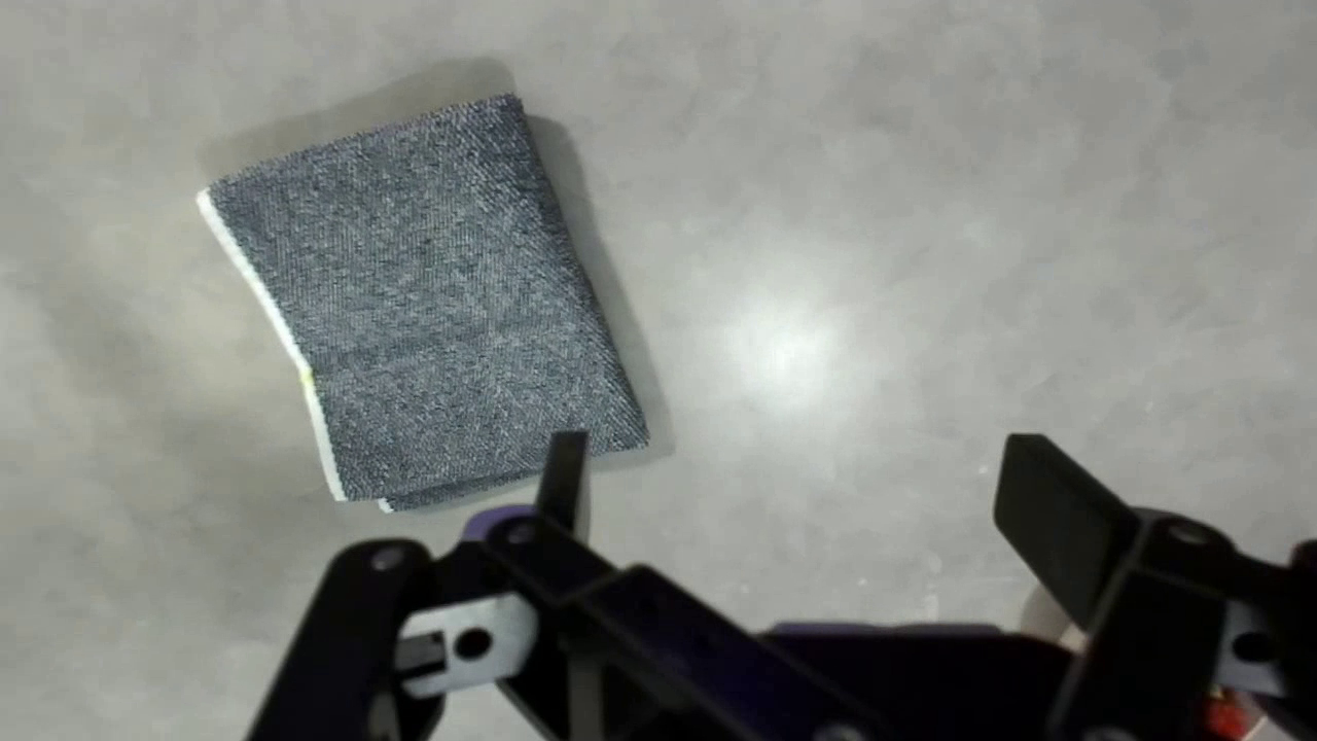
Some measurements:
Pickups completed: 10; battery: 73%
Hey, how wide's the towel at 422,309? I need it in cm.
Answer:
Around 20.3 centimeters.
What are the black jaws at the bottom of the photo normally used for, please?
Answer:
Gripping and picking up objects
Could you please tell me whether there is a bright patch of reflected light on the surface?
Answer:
Yes, there is.
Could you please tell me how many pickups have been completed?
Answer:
10 pickups
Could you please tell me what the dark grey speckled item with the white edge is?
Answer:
It is a folded cloth.
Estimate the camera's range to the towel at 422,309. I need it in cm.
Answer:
Around 47.9 centimeters.
